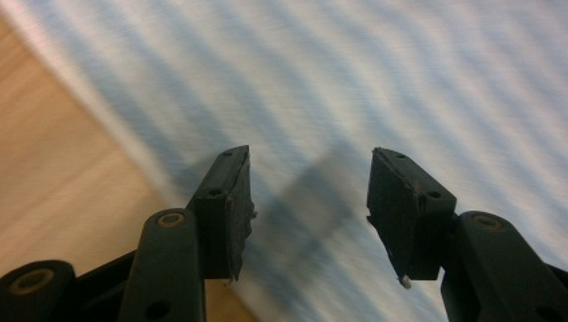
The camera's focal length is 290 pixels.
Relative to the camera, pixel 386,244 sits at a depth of 3.6 inches.
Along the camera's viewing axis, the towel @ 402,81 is 5.8 inches out.
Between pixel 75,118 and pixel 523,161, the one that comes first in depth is pixel 75,118.
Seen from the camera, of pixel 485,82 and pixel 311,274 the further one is pixel 485,82.
